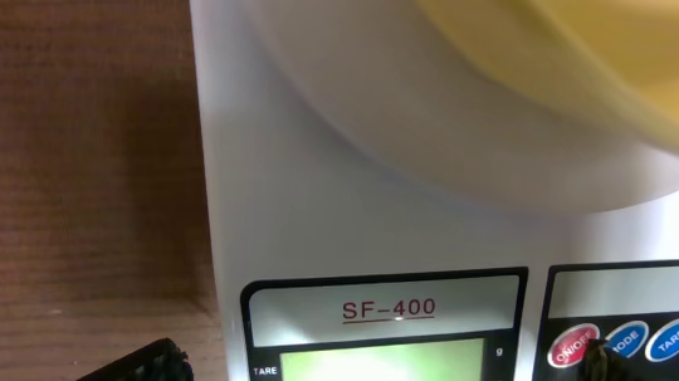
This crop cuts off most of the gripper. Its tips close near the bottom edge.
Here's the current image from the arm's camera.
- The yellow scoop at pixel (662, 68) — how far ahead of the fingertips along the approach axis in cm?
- 1.0 cm.
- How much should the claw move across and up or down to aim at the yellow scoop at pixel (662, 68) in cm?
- Right by 5.2 cm / up by 6.6 cm.
